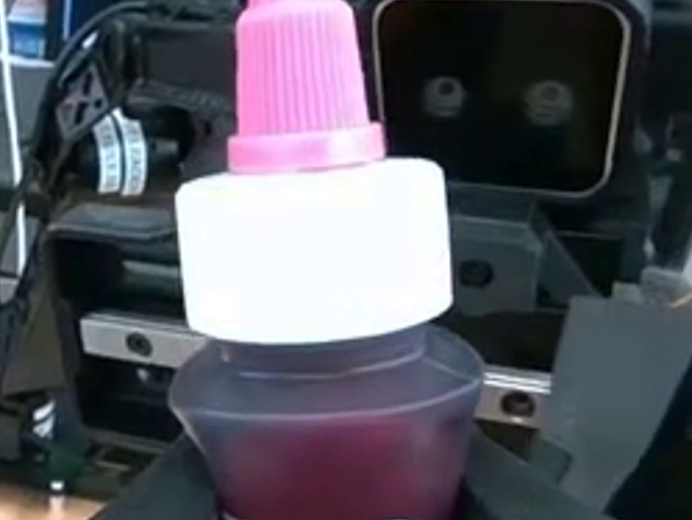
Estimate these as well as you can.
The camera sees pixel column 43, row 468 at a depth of 732 mm.
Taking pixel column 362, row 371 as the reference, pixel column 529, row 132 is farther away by 93 mm.
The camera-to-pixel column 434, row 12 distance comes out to 166 mm.
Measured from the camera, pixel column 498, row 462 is 94 mm away.
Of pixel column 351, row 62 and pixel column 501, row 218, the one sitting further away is pixel column 501, row 218.
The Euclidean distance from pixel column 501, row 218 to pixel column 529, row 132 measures 20 mm.
